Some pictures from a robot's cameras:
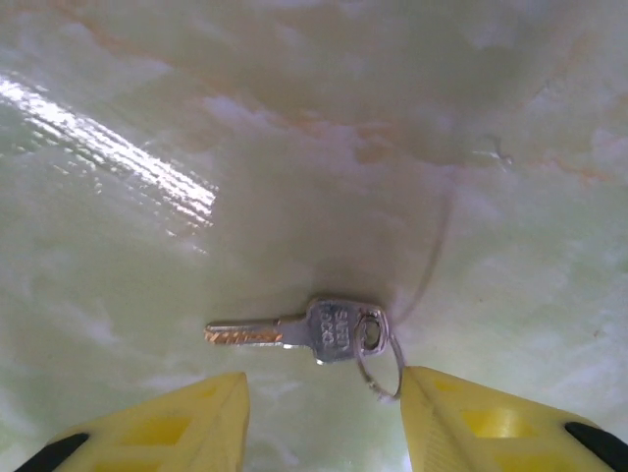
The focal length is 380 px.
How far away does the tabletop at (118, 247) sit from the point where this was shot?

Estimated at 100 mm.

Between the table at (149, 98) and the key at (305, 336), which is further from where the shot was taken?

Looks like the key.

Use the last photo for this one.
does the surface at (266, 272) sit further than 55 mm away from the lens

yes

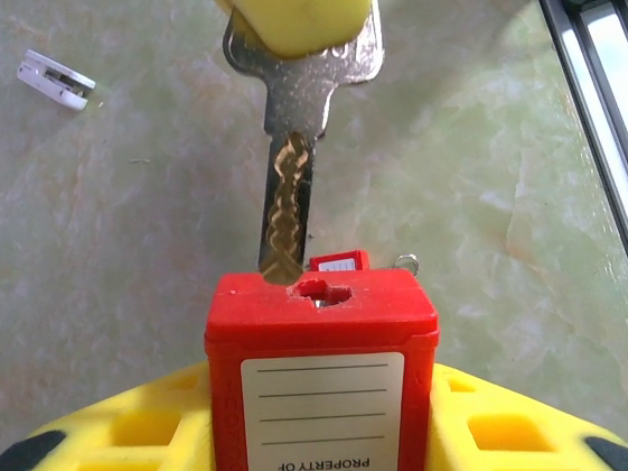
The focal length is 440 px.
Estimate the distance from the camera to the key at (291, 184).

66 mm.

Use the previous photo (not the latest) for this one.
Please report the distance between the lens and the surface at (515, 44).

The surface at (515, 44) sits about 75 mm away.

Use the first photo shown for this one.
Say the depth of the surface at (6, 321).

Close to 113 mm.

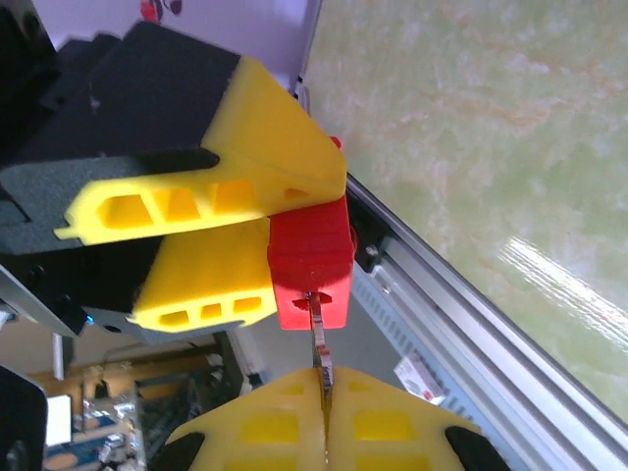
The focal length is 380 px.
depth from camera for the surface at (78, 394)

3041 mm.

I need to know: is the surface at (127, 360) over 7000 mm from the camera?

no

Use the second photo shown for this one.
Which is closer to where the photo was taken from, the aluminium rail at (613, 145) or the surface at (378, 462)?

The surface at (378, 462) is closest.

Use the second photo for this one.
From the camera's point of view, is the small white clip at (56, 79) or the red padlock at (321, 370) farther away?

It's the small white clip.

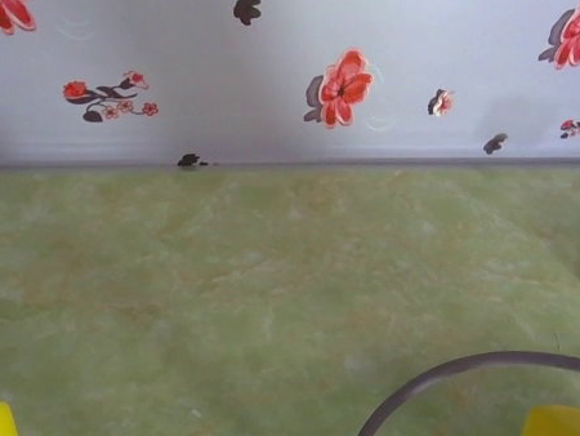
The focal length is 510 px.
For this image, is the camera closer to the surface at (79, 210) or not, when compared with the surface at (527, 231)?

yes

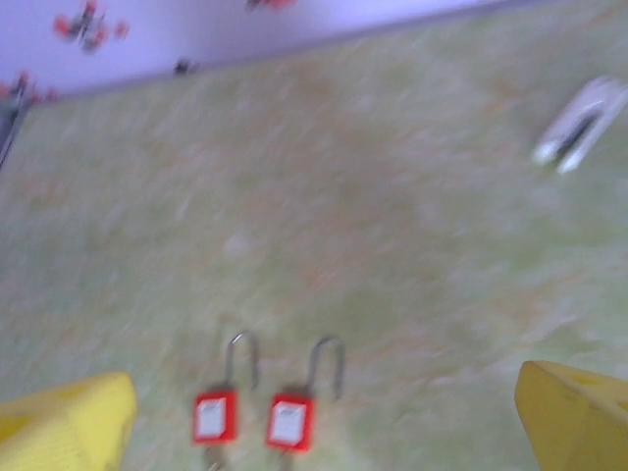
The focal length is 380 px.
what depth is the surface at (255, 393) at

Depth: 389 mm.

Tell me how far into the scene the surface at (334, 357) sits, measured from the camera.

381 mm from the camera.

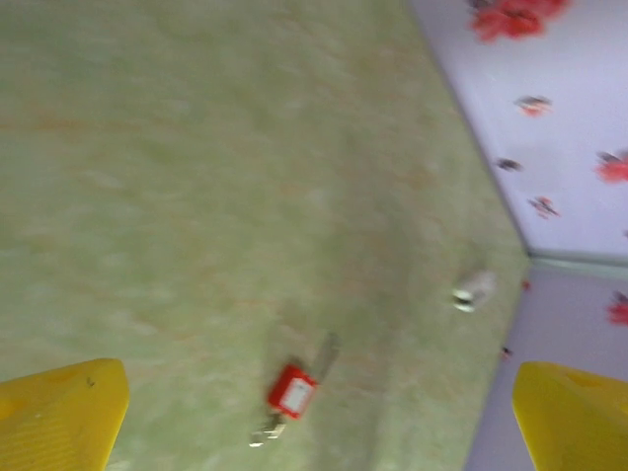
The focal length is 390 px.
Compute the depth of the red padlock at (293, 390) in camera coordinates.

I'd estimate 406 mm.

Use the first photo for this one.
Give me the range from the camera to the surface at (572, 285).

Maybe 101 mm.

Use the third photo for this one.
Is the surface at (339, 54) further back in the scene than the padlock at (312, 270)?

yes

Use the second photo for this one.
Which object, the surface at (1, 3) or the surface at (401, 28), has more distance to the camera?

It's the surface at (1, 3).

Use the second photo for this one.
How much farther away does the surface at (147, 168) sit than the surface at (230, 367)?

391 mm.

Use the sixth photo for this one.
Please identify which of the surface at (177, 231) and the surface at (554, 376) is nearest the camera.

Should be the surface at (554, 376).

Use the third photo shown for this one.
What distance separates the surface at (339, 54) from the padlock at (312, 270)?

It comes to 536 mm.

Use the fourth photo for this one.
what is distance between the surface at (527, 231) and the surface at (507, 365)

Roughly 237 mm in a straight line.

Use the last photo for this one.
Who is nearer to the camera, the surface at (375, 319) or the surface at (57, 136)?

The nearer one is the surface at (57, 136).

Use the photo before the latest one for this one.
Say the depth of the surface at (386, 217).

Estimated at 426 mm.

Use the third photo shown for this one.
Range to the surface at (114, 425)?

Roughly 3023 mm.

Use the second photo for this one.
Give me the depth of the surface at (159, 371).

425 mm from the camera.

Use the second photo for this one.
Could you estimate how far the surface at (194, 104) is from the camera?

Estimated at 451 mm.

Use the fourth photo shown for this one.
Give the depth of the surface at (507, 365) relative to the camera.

I'd say 576 mm.

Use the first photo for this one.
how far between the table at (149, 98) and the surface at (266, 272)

Looks like 50 mm.

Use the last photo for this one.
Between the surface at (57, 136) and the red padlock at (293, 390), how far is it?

Roughly 312 mm in a straight line.

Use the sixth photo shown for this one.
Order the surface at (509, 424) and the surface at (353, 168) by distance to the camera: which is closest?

The closer one is the surface at (353, 168).

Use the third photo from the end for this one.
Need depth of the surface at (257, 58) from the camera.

Looks like 641 mm.

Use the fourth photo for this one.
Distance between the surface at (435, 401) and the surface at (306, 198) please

About 311 mm.

